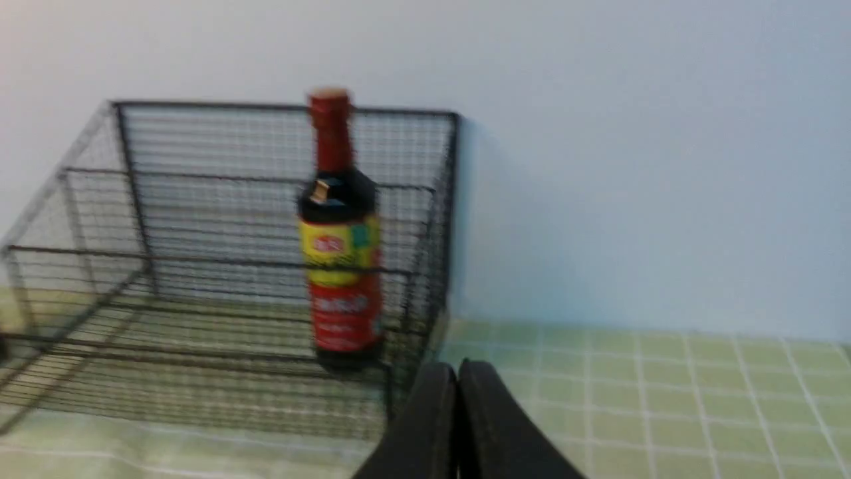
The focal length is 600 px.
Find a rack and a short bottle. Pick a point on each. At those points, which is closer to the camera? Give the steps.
Rack: pixel (161, 336), depth ≈ 65.5 cm
Short bottle: pixel (338, 198), depth ≈ 45.4 cm
Compare the depths: 45.4 < 65.5
Closer: short bottle
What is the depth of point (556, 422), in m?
0.522
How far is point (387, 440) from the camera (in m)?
0.086
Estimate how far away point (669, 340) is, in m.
0.619
